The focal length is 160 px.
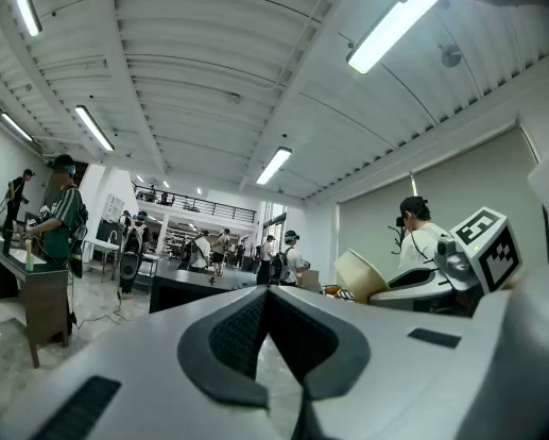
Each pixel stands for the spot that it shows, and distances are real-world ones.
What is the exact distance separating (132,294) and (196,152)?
293.3cm

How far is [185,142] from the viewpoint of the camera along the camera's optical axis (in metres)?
2.304

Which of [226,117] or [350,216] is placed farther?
[350,216]

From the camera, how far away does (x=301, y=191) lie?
12.532 feet

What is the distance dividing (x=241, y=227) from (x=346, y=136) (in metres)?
3.593

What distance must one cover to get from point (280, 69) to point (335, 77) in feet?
1.726

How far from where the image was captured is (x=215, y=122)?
187.6 centimetres

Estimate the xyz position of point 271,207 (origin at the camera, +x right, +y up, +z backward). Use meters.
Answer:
(-0.092, 0.362, -4.729)

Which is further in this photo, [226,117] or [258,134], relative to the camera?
[258,134]

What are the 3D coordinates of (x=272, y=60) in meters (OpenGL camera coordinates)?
(0.008, 1.444, -1.058)

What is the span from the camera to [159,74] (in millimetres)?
1083

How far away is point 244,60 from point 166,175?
3.080m

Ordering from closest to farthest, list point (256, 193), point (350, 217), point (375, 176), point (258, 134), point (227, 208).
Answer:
point (258, 134) → point (375, 176) → point (350, 217) → point (256, 193) → point (227, 208)

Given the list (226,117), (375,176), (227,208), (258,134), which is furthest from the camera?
(227,208)

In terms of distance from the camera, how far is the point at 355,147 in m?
2.100

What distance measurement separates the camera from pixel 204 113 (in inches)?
67.05

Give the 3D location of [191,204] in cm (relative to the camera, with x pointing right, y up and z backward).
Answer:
(-248.2, 44.2, -442.4)

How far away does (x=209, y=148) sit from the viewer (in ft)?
8.016

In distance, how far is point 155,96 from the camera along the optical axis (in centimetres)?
135.0

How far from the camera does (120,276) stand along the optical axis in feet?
6.537

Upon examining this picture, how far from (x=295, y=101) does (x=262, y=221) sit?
3.456m

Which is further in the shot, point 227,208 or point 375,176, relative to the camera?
point 227,208

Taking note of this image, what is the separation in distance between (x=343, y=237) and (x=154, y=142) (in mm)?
4010
